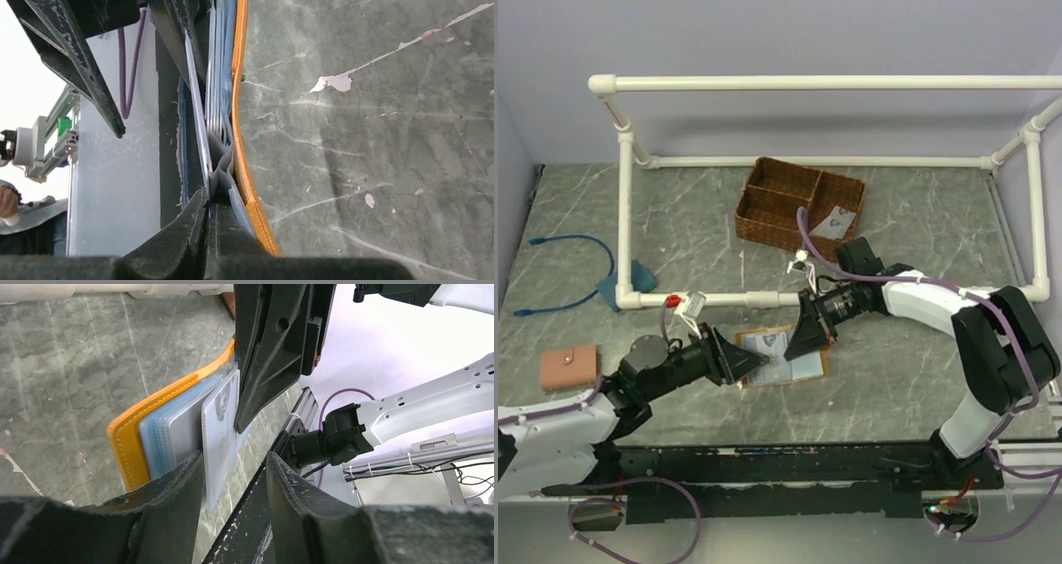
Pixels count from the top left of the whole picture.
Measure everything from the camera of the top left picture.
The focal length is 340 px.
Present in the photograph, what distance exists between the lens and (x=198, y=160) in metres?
0.352

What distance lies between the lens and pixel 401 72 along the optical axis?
0.677ft

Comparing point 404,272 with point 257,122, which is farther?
point 257,122

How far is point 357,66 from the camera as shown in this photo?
0.230 meters

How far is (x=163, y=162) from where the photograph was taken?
404mm

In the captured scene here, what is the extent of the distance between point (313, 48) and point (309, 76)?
0.068ft

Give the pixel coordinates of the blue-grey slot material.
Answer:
(224, 180)

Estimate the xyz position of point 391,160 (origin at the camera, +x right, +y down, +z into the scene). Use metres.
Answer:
(0.083, 0.012, 0.203)

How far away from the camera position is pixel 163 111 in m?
0.424

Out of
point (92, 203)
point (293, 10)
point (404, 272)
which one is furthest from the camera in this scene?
point (92, 203)

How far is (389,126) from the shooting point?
207 millimetres

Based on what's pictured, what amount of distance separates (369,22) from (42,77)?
269.4 cm

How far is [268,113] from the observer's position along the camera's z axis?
28.6 cm

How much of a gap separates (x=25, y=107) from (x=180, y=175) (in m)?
2.412

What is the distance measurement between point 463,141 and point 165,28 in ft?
0.516

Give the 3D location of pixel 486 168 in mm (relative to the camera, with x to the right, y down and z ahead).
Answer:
(112, 14, 168)

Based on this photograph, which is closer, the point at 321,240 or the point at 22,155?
the point at 321,240

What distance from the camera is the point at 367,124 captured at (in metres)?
0.218
